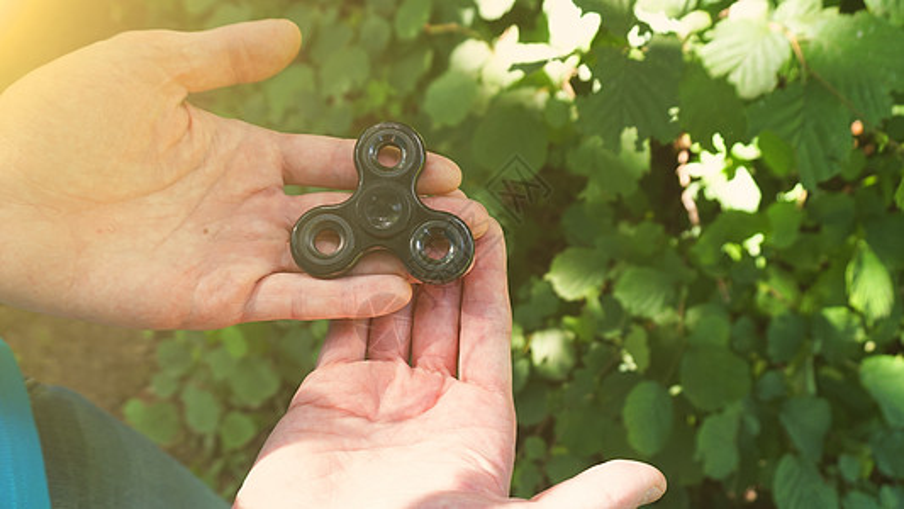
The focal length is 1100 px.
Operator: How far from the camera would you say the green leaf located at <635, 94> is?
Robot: approximately 58.4 centimeters
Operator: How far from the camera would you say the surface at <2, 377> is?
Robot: approximately 58.9 centimeters
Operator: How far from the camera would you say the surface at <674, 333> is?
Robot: approximately 68.7 centimeters
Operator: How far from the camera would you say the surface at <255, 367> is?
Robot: approximately 85.2 centimeters
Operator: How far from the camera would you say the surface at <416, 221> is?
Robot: approximately 62.8 centimeters
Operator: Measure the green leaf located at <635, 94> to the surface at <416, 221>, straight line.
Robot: approximately 14.2 centimeters
